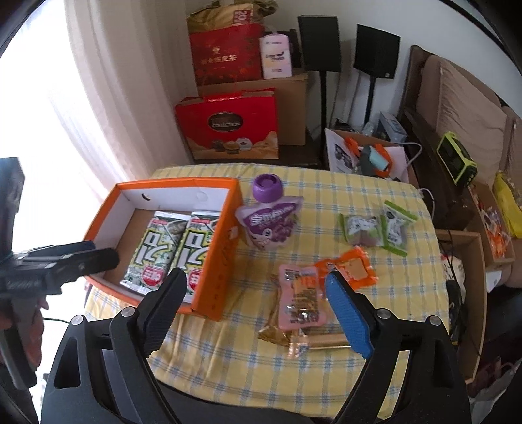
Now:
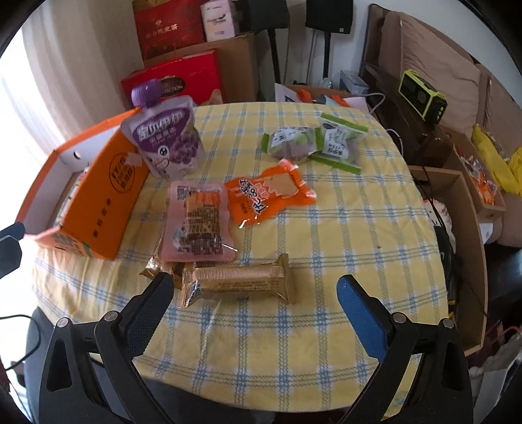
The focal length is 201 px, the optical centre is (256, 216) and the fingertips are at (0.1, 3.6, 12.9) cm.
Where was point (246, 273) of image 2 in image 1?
[338, 337]
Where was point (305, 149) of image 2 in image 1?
[375, 242]
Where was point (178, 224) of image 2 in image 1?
[288, 301]
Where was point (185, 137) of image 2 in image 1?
[287, 222]
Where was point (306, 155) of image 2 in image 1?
[375, 246]
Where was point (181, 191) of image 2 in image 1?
[288, 274]
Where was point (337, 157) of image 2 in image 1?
[392, 243]
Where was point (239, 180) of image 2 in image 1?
[327, 263]
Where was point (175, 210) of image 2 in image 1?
[285, 290]
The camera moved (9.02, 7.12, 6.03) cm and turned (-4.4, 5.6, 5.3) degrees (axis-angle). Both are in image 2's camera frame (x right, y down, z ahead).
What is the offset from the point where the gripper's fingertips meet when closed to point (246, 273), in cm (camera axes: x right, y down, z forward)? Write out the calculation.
In image 1: (338, 337)
Lens distortion: too large to triangulate
Depth ≈ 13.6 cm
Right of the camera = (x - centre x) × depth / focal length = (246 - 256) × 13.6 / 201 = -0.7 cm
Down from the camera = (y - centre y) × depth / focal length = (273 - 216) × 13.6 / 201 = 3.9 cm
Offset = (right, down, depth) - fingertips = (-0.7, 3.9, 13.6) - (0.1, 3.6, 12.9) = (-0.8, 0.3, 0.7) cm
Would closing now pinch that exact spot? maybe
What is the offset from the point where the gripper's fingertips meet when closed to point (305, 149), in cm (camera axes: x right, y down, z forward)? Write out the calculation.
In image 1: (375, 242)
Lens distortion: too large to triangulate
Depth ≈ 19.6 cm
Right of the camera ≈ 5.2 cm
Down from the camera ≈ -6.9 cm
Offset = (right, down, depth) - fingertips = (5.2, -6.9, 19.6) - (0.1, 3.6, 12.9) = (5.1, -10.5, 6.7) cm
Would closing now pinch that exact spot? no
